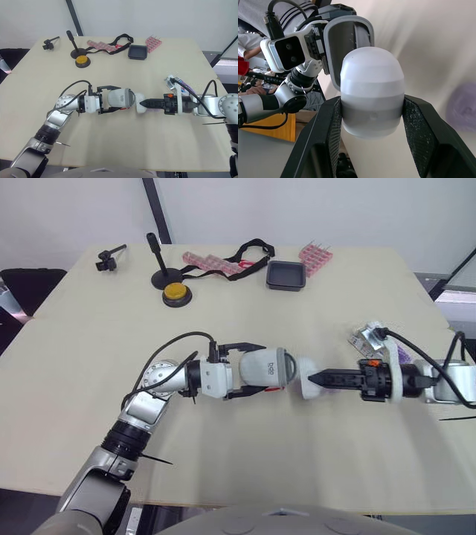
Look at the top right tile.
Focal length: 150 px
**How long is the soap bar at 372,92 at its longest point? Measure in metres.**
0.061 meters

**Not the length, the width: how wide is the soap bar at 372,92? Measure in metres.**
0.040 meters

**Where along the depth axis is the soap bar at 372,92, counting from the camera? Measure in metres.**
0.083 meters

